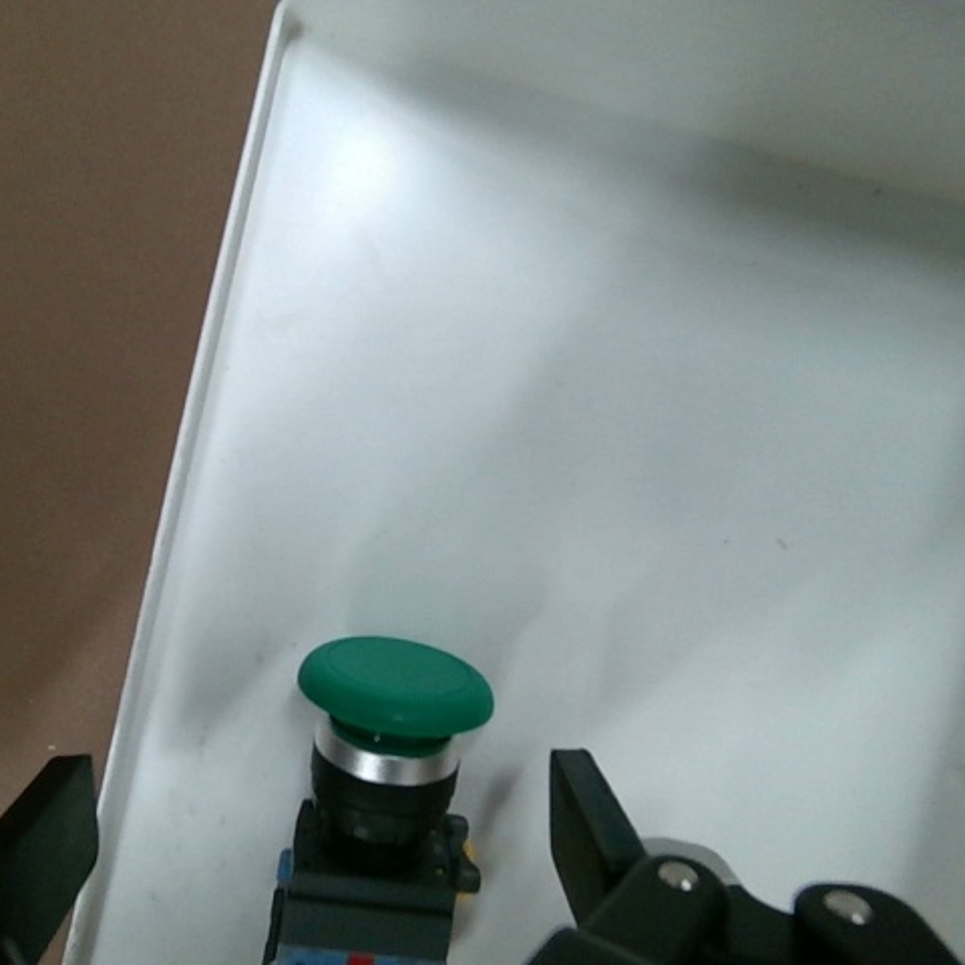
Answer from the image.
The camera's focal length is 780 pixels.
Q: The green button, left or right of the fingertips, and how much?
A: Just about 1.4 centimeters right.
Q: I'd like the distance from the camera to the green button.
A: Estimated at 14.6 centimeters.
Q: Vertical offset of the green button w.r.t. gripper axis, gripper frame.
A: Target offset 2.2 centimeters up.
